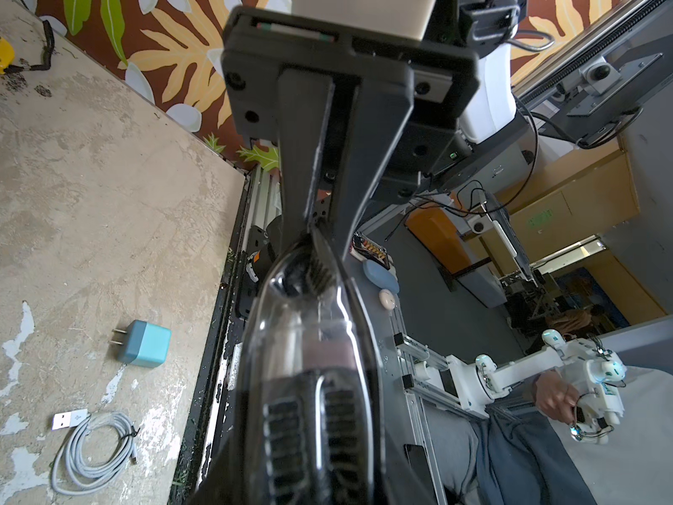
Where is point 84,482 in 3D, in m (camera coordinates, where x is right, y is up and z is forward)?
(-0.233, -0.199, 0.239)

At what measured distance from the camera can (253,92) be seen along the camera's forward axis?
11.4cm

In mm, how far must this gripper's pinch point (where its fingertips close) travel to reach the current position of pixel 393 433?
630

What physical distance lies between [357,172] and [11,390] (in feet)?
1.167

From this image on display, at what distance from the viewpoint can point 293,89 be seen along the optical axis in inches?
3.83

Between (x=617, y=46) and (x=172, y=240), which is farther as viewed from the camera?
(x=617, y=46)

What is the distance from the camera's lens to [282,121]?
9.6cm

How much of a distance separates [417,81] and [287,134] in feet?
0.194

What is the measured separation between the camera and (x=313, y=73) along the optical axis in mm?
98

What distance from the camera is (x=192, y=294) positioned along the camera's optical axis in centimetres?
40.8

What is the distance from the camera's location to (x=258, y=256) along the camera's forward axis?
50.0 centimetres

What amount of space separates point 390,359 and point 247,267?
1.473ft

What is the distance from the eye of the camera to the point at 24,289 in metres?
0.261

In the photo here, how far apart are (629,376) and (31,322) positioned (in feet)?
4.086

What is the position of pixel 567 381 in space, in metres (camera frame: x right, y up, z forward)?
(0.605, -0.320, 0.825)

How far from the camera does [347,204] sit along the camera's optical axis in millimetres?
98

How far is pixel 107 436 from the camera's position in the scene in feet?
0.868

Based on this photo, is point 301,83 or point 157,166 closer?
point 301,83

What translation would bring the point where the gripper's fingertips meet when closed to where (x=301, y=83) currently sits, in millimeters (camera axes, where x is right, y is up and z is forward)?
(-2, 105, 2)

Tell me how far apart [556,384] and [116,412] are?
1011 millimetres

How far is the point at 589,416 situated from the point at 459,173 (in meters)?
0.732

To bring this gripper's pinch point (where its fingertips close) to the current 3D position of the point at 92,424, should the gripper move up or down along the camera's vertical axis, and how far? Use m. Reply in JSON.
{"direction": "down", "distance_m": 0.108}

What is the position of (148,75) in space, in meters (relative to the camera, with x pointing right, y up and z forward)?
(-0.391, 0.344, 0.546)

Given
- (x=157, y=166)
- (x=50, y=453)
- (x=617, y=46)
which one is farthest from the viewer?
(x=617, y=46)

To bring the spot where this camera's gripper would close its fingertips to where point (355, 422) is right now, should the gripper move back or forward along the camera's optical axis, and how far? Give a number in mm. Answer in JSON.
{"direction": "back", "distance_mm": 31}

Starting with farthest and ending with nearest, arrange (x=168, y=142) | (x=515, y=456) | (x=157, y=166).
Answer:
(x=515, y=456), (x=168, y=142), (x=157, y=166)

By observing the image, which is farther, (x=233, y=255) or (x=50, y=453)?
(x=233, y=255)
